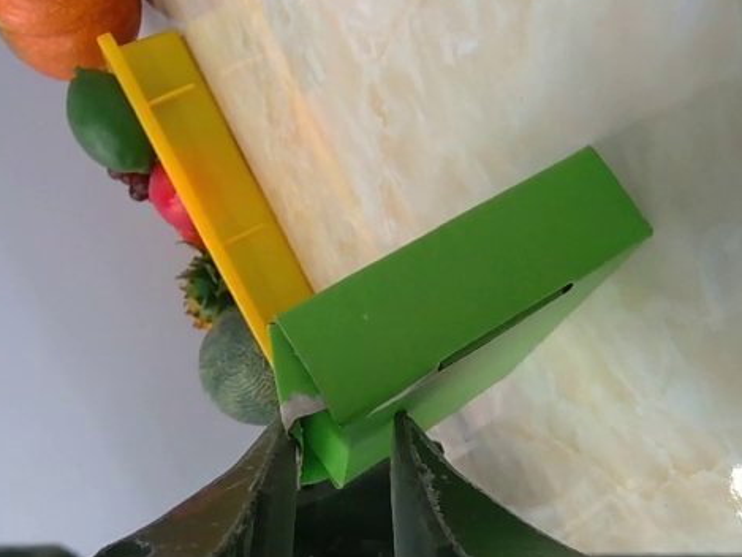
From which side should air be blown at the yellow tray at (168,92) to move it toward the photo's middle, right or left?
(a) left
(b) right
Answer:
a
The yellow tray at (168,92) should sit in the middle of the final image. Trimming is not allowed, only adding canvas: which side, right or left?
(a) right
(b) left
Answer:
b
